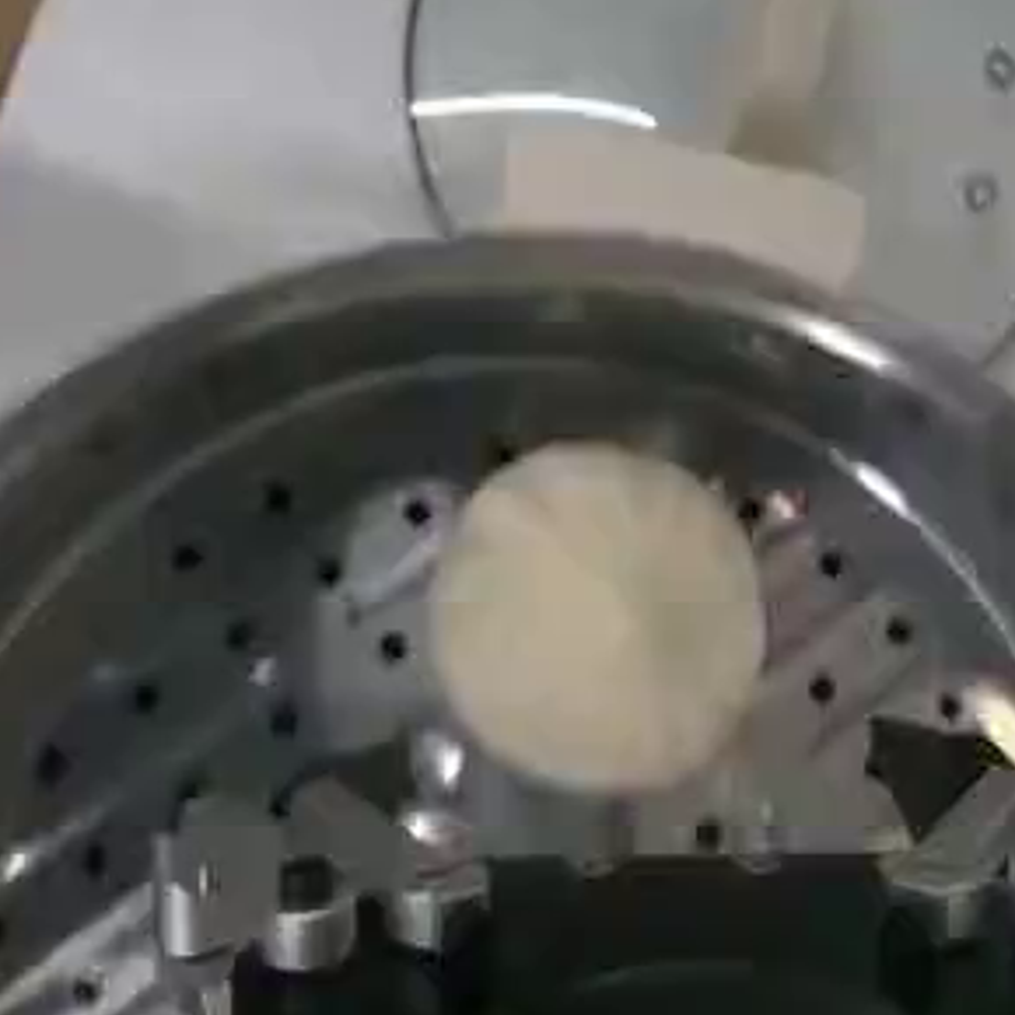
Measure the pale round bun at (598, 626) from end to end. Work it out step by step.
Actual size: about 6.8 cm
Endpoints: (598, 446), (598, 789)
Size in pixels = 789 - 446 = 343 px
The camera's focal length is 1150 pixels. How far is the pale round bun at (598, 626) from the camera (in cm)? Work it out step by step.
Depth = focal length * actual size / size in pixels = 1150 * 6.8 / 343 = 22.8 cm
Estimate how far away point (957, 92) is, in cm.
47.4
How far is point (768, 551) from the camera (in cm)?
28.1
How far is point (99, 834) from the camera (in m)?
0.25
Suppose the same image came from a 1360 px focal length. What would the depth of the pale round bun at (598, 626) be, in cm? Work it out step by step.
Depth = focal length * actual size / size in pixels = 1360 * 6.8 / 343 = 27.0 cm
